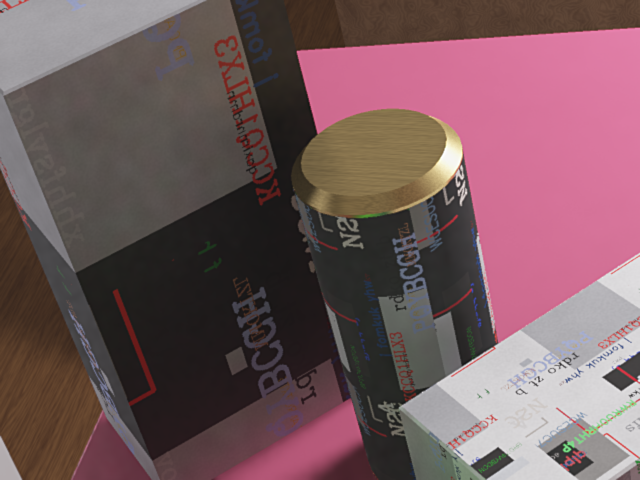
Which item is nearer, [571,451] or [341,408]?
[571,451]

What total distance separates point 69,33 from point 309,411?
178mm

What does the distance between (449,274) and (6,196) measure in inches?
83.98

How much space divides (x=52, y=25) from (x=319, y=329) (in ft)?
0.495

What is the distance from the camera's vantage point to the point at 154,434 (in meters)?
0.506

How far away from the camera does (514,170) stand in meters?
0.641

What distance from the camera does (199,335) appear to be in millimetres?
496

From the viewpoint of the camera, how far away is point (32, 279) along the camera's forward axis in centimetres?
228.2

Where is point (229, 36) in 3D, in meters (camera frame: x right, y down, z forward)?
(-0.028, -0.063, 0.448)

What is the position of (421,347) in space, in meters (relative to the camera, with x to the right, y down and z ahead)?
(0.032, 0.034, 0.450)

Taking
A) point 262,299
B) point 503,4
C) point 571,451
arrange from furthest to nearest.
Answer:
point 503,4, point 262,299, point 571,451

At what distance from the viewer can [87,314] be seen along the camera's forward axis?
0.478 m

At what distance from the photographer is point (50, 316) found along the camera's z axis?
219.7 cm

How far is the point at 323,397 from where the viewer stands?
54.0 cm

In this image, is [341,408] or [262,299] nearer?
[262,299]

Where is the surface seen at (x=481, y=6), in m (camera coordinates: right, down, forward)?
(0.156, -0.225, 1.387)

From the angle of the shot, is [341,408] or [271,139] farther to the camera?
[341,408]

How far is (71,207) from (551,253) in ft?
0.739

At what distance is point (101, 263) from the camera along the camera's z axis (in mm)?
462

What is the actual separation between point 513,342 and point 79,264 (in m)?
0.139

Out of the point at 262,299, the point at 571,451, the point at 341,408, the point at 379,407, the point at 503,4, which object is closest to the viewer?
the point at 571,451

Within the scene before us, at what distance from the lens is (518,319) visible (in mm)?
564

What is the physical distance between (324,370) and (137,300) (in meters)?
0.090
